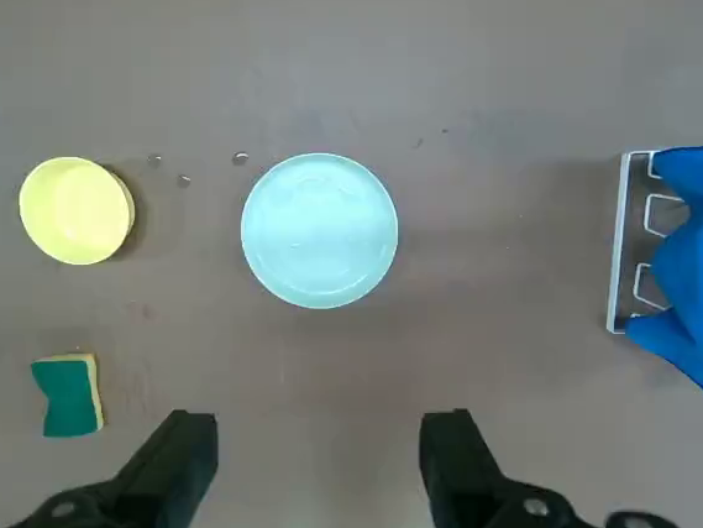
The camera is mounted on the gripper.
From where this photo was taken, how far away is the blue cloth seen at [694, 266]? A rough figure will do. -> Estimated at 0.45 metres.
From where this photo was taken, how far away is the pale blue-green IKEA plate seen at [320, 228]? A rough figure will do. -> Estimated at 0.58 metres.
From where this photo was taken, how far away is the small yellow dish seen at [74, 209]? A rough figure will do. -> Estimated at 0.56 metres.
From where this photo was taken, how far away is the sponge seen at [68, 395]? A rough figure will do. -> Estimated at 0.60 metres.
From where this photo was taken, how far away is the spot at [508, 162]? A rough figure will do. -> Estimated at 0.57 metres.
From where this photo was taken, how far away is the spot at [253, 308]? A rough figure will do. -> Estimated at 0.60 metres.
